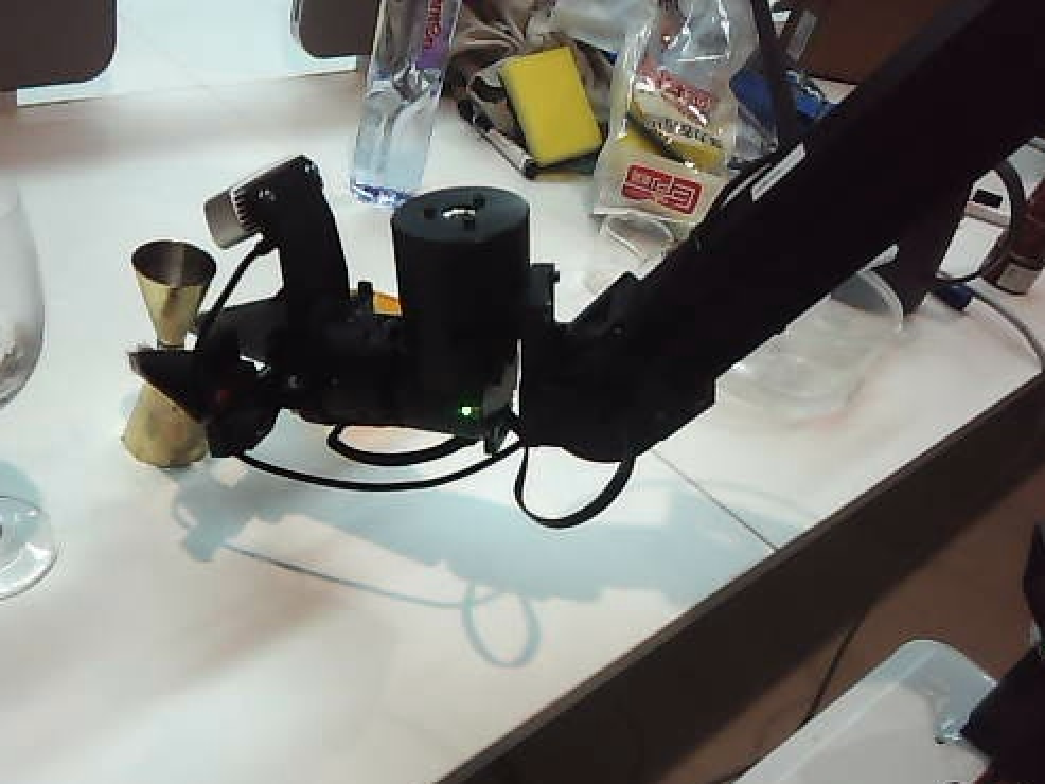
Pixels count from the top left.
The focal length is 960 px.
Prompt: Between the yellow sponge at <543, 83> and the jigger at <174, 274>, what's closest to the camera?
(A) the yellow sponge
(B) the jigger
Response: (B)

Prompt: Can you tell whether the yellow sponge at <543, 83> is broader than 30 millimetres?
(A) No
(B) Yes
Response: (B)

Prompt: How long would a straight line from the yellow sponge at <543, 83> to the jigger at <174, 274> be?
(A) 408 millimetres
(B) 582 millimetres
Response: (B)

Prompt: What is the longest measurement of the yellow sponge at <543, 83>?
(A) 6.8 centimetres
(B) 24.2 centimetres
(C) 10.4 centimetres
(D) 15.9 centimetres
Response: (C)

